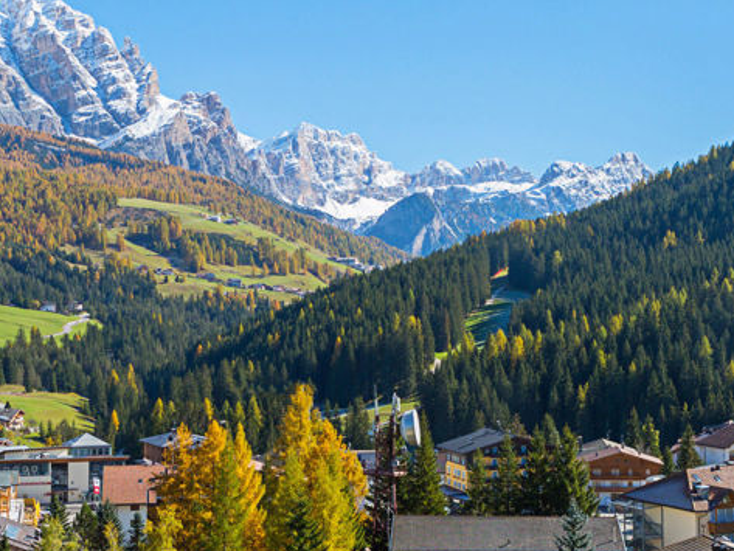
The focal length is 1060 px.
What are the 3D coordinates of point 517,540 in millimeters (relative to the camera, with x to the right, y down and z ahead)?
(9267, 16557, 66972)

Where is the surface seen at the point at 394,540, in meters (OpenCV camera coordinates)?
(1.63, 16.34, 65.85)

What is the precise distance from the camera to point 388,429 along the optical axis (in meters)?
72.3

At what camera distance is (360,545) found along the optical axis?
6902 centimetres

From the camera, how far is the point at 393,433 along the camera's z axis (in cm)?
7212

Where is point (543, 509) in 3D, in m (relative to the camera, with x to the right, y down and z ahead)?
(13.04, 17.49, 80.02)

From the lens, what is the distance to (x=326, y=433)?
71.0m

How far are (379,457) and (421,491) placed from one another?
5.23 meters

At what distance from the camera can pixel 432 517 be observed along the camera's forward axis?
68.4 m

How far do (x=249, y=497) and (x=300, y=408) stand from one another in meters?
12.8

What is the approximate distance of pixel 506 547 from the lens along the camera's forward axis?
6646cm

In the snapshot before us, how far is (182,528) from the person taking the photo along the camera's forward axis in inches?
2523

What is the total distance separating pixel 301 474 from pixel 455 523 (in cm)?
1195

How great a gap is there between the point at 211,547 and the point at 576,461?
31.8 meters

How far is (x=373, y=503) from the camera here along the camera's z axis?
7386 centimetres

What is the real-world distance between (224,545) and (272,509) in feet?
11.9

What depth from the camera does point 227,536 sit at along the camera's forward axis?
2356 inches
